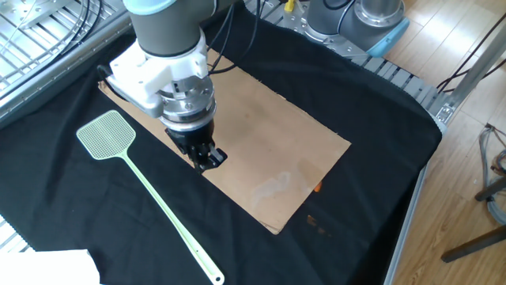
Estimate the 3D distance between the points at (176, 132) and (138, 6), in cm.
20.6
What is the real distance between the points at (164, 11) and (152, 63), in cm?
7.9
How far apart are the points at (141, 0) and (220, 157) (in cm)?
28.4
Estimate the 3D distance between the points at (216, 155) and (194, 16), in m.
0.243
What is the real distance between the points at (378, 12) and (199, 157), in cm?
51.5
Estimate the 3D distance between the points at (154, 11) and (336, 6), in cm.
64.3
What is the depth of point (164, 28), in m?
0.396
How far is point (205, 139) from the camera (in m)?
0.566
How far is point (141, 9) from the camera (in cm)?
37.8
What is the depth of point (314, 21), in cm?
98.0
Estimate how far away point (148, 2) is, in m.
0.371
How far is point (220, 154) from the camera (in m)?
0.592
